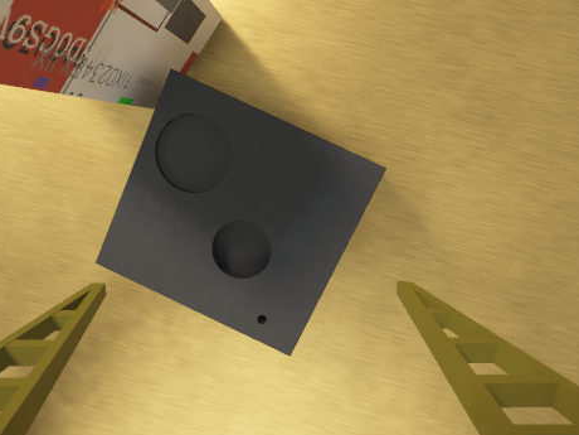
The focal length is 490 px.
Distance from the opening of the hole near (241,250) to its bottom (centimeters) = 1
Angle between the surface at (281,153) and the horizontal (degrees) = 0
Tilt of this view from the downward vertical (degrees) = 10
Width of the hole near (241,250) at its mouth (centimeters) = 3
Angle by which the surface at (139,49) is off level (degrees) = 90
